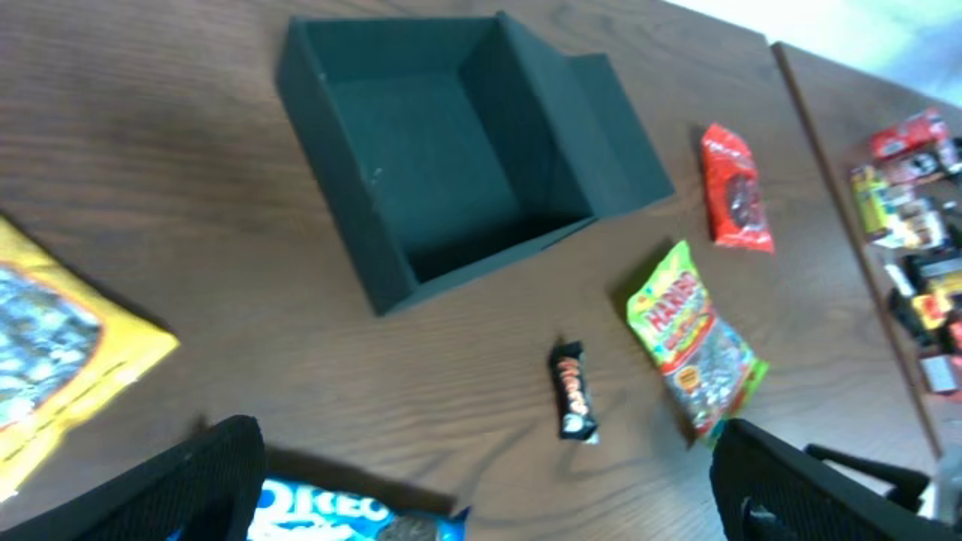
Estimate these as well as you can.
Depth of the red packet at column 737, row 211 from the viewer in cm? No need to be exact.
62 cm

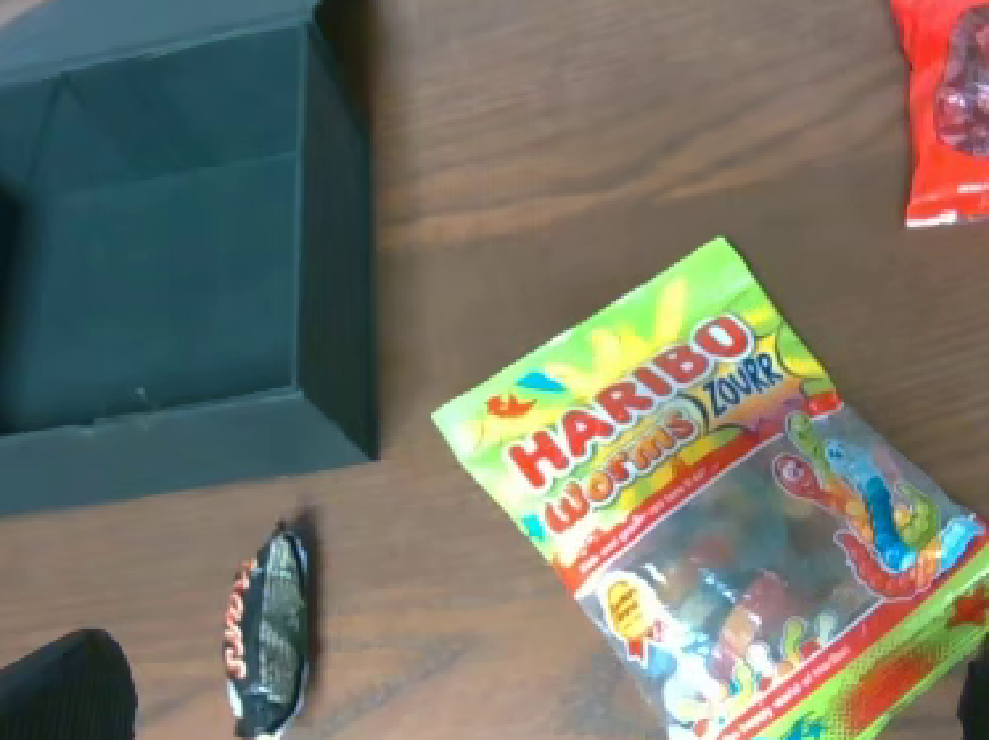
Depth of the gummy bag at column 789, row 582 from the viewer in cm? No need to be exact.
29 cm

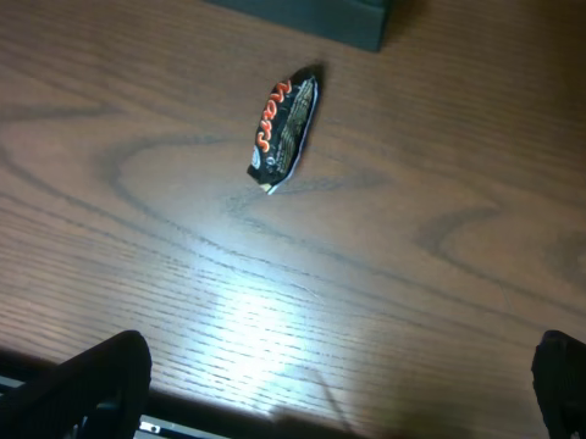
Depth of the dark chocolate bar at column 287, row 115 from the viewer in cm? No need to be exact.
25 cm

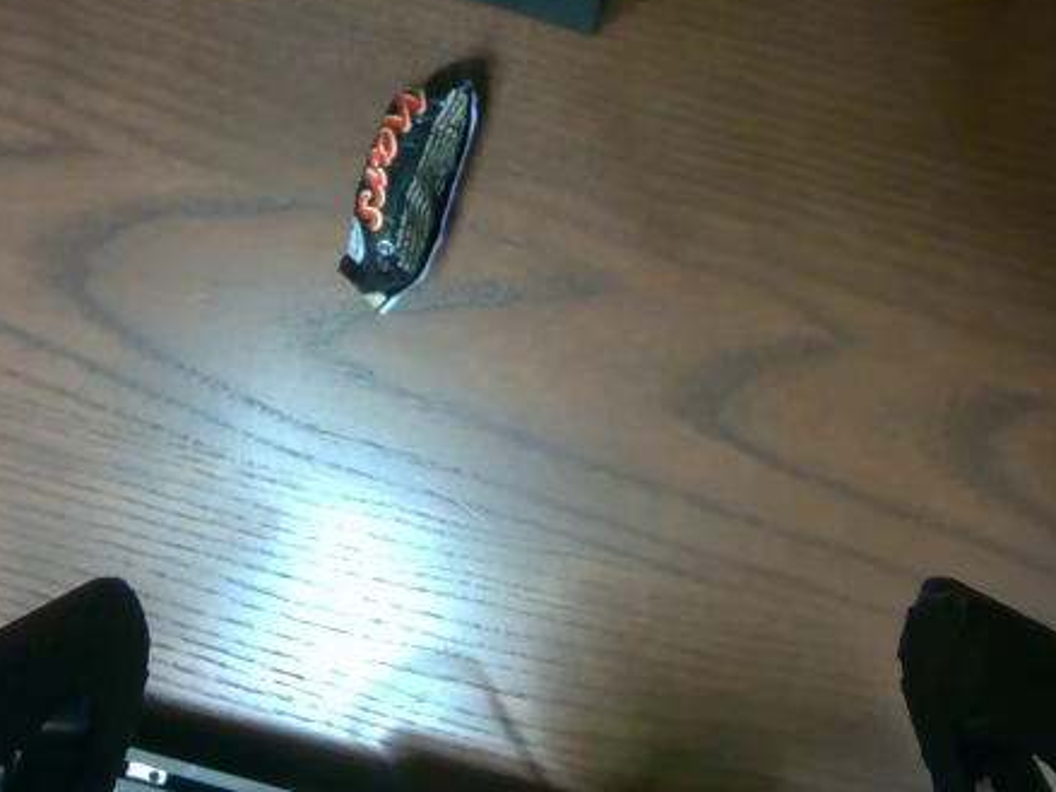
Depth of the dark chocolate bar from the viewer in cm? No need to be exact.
25 cm

